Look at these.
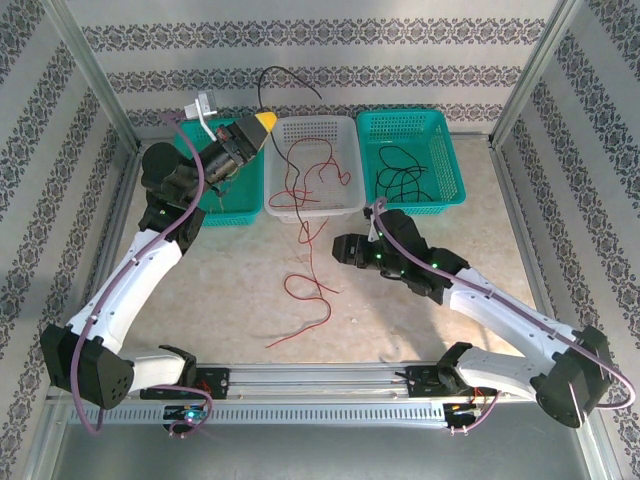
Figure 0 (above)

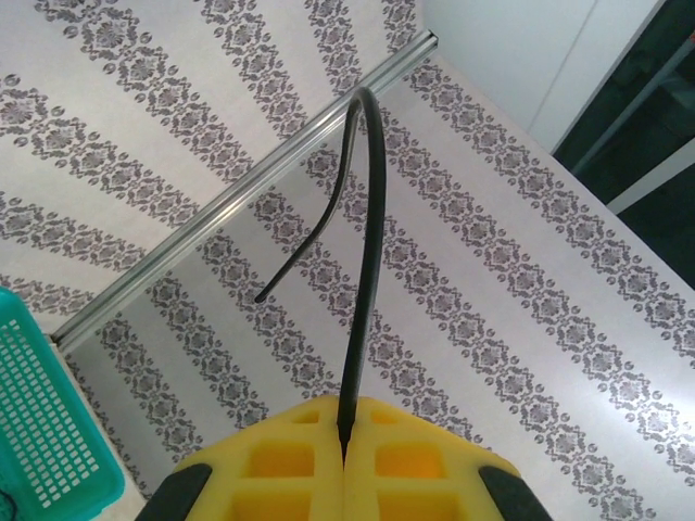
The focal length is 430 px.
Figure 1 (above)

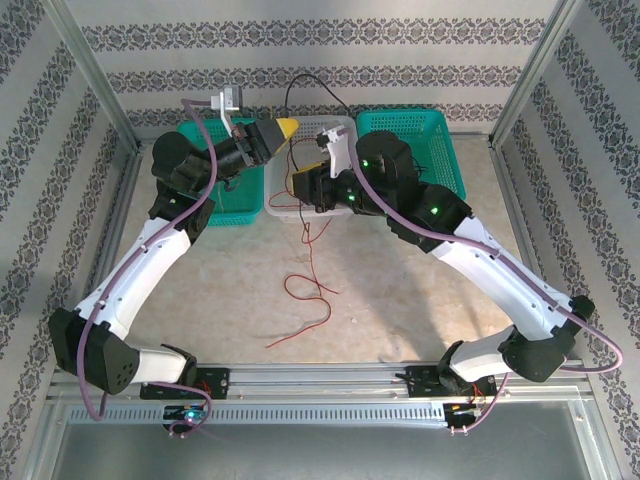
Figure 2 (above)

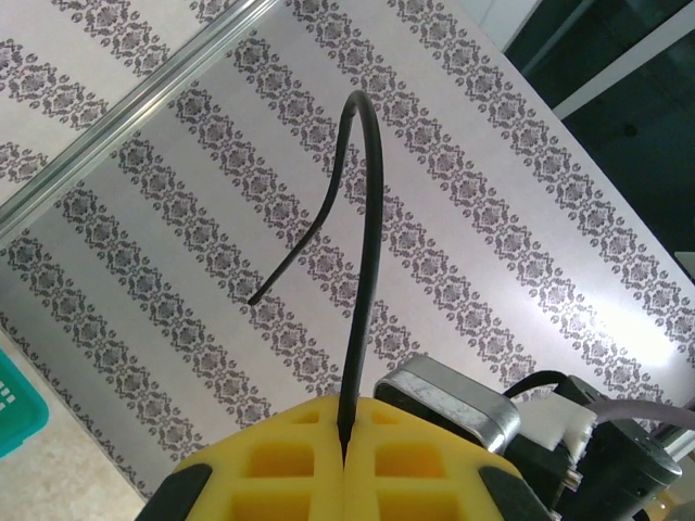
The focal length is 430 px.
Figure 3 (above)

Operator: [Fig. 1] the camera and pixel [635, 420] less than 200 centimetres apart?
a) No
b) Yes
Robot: b) Yes
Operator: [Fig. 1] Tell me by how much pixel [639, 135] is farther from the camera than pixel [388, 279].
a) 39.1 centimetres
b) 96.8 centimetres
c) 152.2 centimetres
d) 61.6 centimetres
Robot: c) 152.2 centimetres
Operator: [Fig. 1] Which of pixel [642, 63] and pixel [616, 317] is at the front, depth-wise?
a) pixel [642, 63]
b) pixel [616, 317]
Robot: b) pixel [616, 317]
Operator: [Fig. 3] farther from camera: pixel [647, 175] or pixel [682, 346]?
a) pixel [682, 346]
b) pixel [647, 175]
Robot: b) pixel [647, 175]
